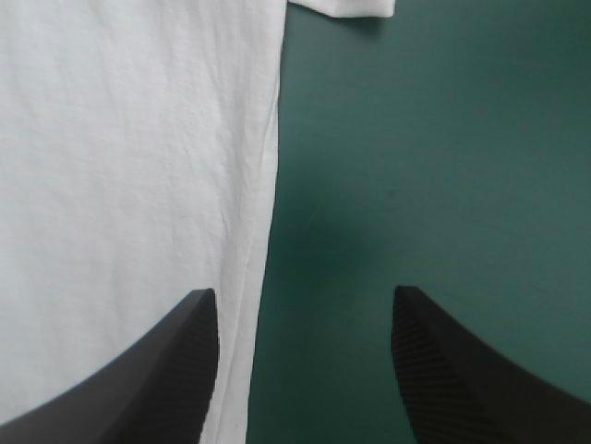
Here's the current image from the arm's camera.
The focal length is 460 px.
In camera coordinates, pixel [199, 200] has a depth of 21.5 centimeters.
In camera coordinates, pixel [271, 197] has a depth of 21.6 centimeters.
In camera coordinates, pixel [278, 52] has a depth of 21.2 centimeters.
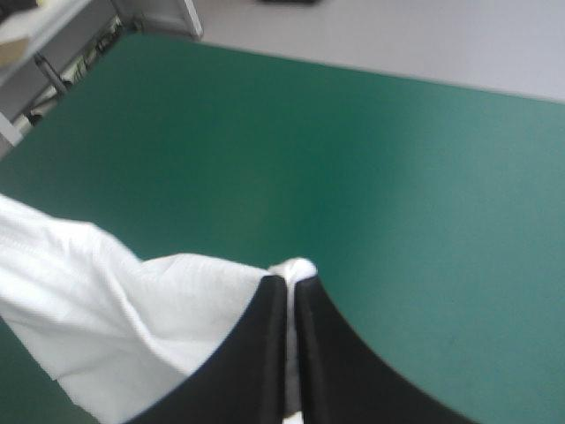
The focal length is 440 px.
In camera coordinates, pixel [512, 353] has a depth of 46.9 centimeters.
In camera coordinates, pixel [354, 353] has a depth of 7.9 centimeters.
In camera coordinates, pixel [416, 199] has a depth of 59.9 centimeters.
